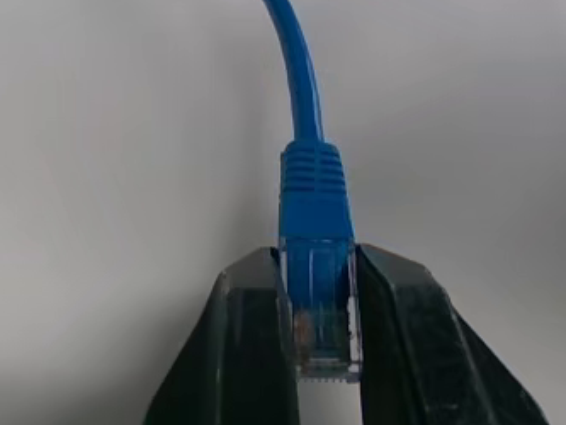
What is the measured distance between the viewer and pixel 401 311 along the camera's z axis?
0.248 ft

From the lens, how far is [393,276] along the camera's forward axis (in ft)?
0.273

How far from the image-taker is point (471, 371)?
2.68 inches

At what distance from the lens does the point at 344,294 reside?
92mm

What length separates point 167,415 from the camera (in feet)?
0.216

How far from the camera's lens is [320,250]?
9.5 cm

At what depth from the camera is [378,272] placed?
0.278ft

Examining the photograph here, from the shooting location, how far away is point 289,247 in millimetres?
96
